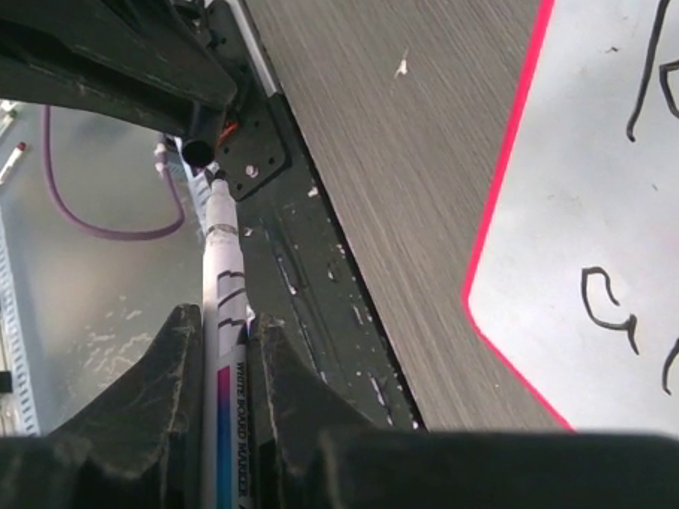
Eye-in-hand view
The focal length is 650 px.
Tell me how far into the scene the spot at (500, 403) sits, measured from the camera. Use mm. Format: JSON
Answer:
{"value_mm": 429}
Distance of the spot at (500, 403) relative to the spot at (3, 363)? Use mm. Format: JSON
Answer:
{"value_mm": 633}
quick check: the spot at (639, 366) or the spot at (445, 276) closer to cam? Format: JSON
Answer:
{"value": "spot at (639, 366)"}
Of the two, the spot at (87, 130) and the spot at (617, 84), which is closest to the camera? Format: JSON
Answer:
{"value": "spot at (617, 84)"}
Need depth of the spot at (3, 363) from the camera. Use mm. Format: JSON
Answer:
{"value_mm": 774}
